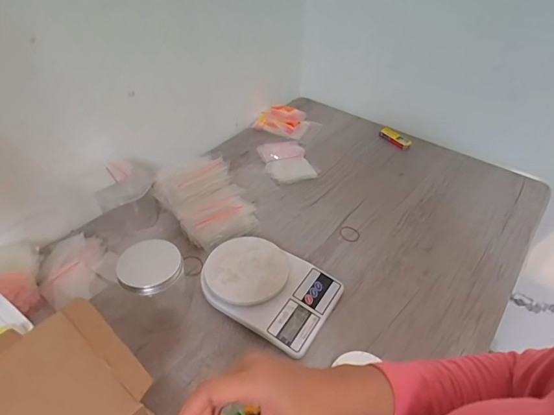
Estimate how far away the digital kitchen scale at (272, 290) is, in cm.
61.3
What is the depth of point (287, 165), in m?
0.856
